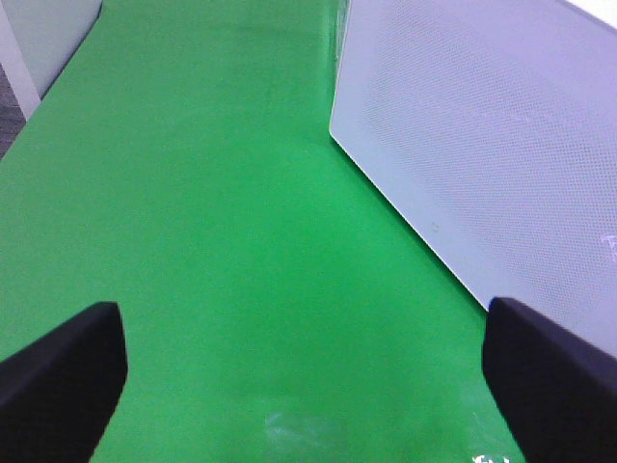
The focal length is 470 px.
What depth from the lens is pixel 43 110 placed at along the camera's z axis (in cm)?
54.8

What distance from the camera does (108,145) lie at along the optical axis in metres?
0.519

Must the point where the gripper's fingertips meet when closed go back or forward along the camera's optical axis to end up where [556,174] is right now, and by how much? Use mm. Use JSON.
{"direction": "forward", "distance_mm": 187}

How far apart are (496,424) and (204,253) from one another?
0.902 ft

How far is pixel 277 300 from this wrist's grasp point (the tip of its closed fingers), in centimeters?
29.3

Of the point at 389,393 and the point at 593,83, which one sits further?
the point at 389,393

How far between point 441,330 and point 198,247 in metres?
0.227

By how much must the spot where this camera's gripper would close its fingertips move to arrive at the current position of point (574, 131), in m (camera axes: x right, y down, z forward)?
(0.160, -0.079, 0.167)

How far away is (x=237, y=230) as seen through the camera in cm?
45.6

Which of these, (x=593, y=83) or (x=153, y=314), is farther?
(x=153, y=314)

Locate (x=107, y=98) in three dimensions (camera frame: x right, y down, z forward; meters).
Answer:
(-0.237, -0.132, 0.569)

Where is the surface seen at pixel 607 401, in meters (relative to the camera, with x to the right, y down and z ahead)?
(0.049, 0.031, 0.077)

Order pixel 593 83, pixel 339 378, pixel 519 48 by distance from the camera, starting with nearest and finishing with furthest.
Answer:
pixel 593 83, pixel 519 48, pixel 339 378

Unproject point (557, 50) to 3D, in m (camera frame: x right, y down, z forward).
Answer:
(0.146, -0.093, 0.280)

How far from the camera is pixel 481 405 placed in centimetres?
36.4

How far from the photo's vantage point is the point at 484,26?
0.319 meters

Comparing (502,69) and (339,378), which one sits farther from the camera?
(339,378)

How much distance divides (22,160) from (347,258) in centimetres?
34.8

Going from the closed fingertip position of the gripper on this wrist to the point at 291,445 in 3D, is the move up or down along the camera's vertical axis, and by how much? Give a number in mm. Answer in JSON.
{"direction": "down", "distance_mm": 133}

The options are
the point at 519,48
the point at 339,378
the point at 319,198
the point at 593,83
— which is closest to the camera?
the point at 593,83

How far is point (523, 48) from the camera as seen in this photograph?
0.299 meters

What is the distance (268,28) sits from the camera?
2.286ft

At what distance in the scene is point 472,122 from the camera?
1.165 feet

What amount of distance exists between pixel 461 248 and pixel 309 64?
13.82 inches

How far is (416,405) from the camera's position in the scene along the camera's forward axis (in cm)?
36.0

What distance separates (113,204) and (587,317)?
16.15 inches

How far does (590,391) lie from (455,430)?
0.305 m
